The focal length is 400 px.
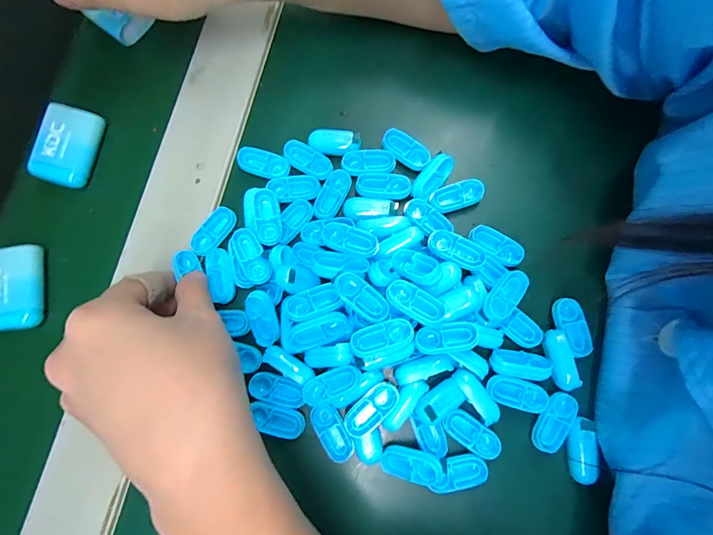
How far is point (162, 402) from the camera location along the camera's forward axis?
6.14 inches

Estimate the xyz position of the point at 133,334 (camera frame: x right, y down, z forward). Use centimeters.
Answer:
(-9.3, 2.8, 16.5)

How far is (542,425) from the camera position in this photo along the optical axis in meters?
0.222

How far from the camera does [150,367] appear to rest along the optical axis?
16.1 cm

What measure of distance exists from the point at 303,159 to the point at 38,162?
0.172 meters

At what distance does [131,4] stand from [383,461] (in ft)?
0.973

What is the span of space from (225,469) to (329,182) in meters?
0.170

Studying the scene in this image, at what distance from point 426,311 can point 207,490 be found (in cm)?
12.9

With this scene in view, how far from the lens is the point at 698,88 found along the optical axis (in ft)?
0.656

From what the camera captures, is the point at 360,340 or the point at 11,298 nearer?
the point at 360,340

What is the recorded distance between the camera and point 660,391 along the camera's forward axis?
0.196 metres

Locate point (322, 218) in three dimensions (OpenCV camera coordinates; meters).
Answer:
(-0.021, -0.030, 0.247)

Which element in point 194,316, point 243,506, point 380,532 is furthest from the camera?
point 380,532

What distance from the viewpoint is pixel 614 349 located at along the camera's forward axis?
0.729ft

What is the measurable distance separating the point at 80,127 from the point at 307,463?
0.269 m

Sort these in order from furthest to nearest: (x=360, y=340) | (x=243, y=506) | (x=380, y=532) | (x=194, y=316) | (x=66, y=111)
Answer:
1. (x=66, y=111)
2. (x=380, y=532)
3. (x=360, y=340)
4. (x=194, y=316)
5. (x=243, y=506)

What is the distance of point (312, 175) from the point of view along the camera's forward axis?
0.253 metres

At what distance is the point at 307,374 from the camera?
0.742ft

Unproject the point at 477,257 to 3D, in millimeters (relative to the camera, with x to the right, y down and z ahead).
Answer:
(70, -6, 229)

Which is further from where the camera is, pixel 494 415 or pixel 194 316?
pixel 494 415

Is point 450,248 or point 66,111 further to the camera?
point 66,111

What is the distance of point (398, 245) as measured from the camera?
9.27 inches
